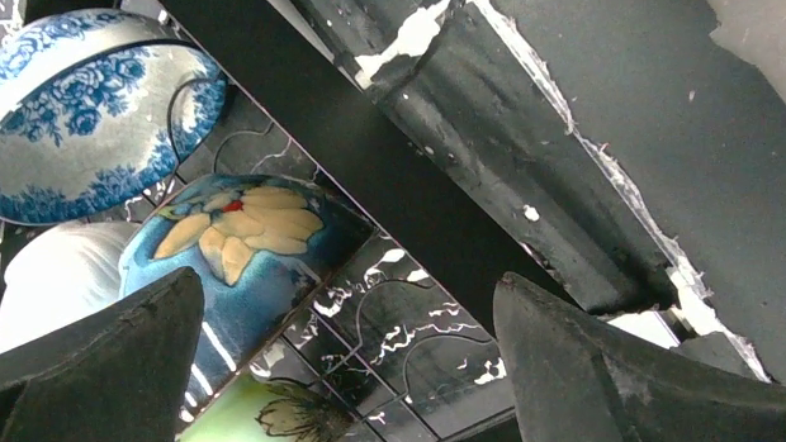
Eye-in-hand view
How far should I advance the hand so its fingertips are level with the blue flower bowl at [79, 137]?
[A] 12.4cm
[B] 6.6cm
A
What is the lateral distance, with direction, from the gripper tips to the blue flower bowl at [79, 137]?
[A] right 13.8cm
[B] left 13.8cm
B
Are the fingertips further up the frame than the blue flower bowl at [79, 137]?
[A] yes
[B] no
B
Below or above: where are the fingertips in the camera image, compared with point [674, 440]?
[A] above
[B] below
A
